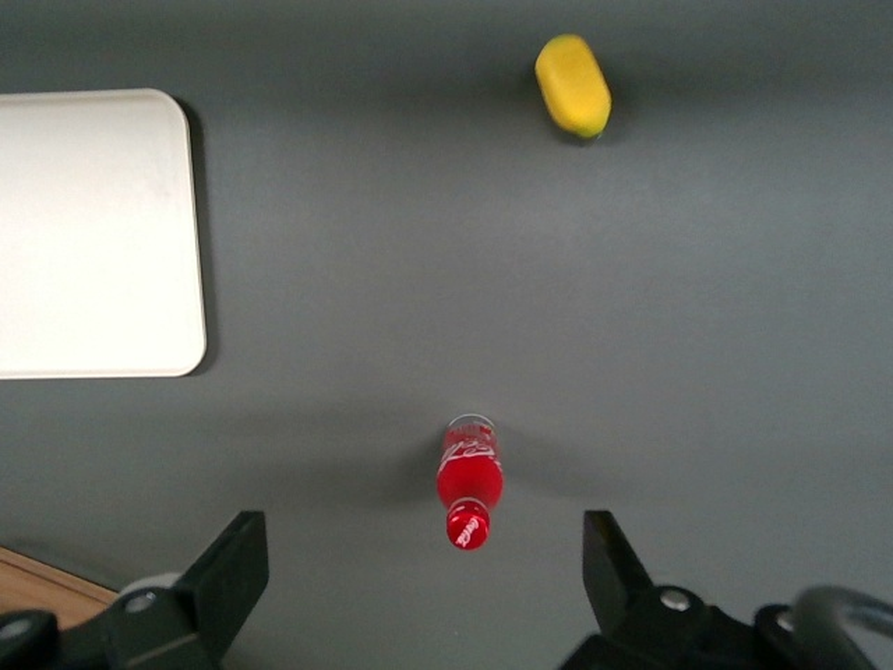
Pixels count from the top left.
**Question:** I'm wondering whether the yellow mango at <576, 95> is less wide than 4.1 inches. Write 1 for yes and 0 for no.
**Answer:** 1

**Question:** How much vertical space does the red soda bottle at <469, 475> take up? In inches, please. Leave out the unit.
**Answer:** 6.9

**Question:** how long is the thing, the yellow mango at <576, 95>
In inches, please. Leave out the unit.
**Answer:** 3.3

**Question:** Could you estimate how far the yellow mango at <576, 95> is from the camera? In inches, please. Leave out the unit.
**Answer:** 17.2

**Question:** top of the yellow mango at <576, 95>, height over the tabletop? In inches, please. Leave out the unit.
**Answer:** 1.8

